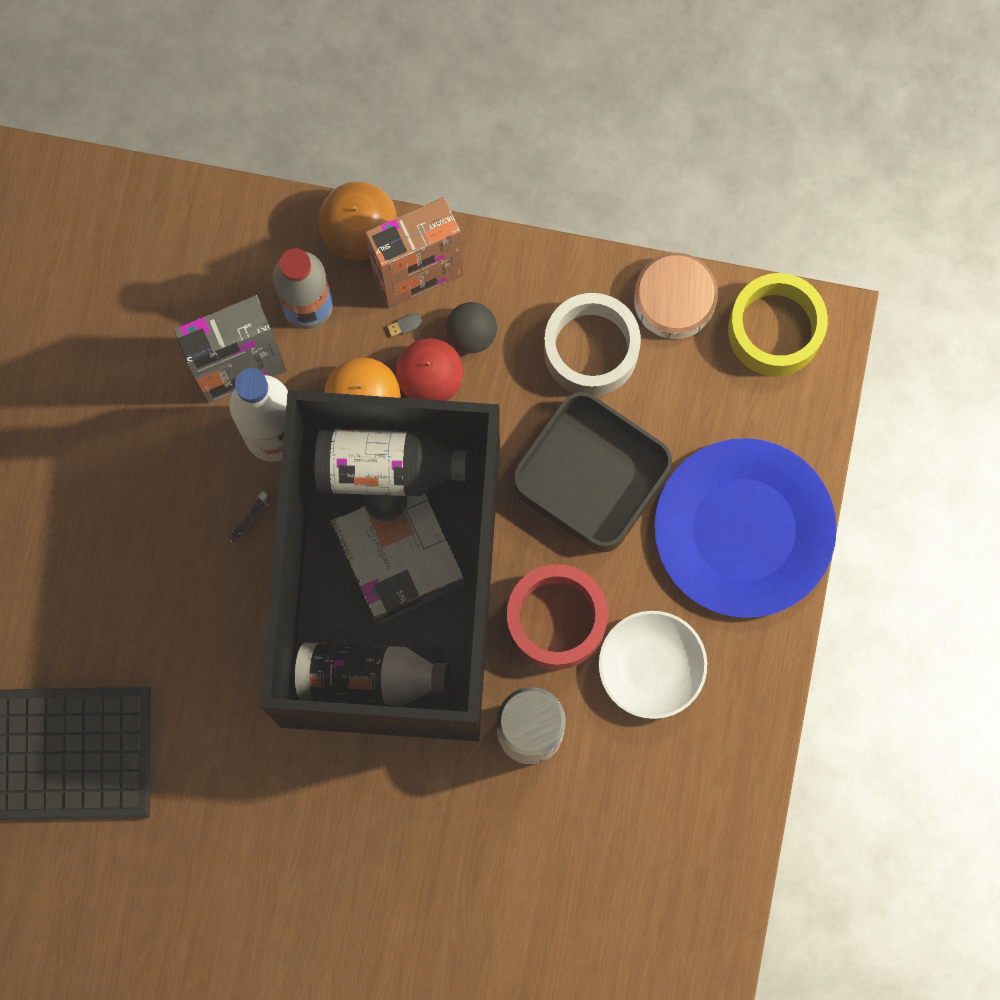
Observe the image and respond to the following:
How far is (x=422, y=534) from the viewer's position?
2.532 meters

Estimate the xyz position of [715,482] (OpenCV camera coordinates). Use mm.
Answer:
(220, -18, 2597)

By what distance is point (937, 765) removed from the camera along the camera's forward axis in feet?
10.724

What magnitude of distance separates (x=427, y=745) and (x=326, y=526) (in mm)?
246

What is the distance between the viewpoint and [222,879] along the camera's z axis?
8.314 ft

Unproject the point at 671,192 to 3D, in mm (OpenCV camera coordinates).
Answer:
(230, -412, 3403)

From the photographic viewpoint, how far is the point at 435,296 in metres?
2.638

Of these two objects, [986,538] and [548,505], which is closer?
[548,505]

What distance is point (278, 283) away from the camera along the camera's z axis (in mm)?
2515

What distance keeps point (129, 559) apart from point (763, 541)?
646 mm

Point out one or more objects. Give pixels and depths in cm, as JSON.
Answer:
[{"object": "box", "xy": [416, 252], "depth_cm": 248.2}, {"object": "tray", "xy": [592, 472], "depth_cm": 260.2}]

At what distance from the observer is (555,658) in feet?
8.279

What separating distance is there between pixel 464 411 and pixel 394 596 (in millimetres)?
231

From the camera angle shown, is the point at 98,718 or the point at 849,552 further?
the point at 849,552

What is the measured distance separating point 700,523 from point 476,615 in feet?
1.101

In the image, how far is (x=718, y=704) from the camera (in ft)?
8.409

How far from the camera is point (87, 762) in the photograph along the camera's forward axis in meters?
2.538

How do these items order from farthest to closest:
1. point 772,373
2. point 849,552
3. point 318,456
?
point 849,552
point 772,373
point 318,456
